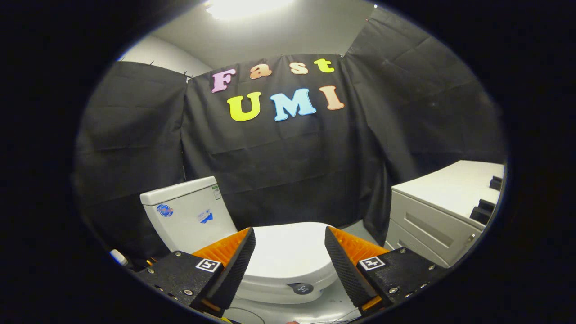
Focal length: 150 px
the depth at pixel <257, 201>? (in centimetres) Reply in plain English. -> The estimated depth of pixel <257, 201> from the camera is 112.2 cm.
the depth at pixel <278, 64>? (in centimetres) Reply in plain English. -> The estimated depth of pixel <278, 64> from the camera is 129.1 cm.
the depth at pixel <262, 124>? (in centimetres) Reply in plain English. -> The estimated depth of pixel <262, 124> from the camera is 119.9 cm.
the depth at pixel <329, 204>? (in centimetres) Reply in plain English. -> The estimated depth of pixel <329, 204> from the camera is 112.2 cm.
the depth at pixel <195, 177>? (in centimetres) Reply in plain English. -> The estimated depth of pixel <195, 177> from the camera is 107.0 cm.
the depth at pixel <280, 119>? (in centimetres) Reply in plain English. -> The estimated depth of pixel <280, 119> from the camera is 119.7 cm.
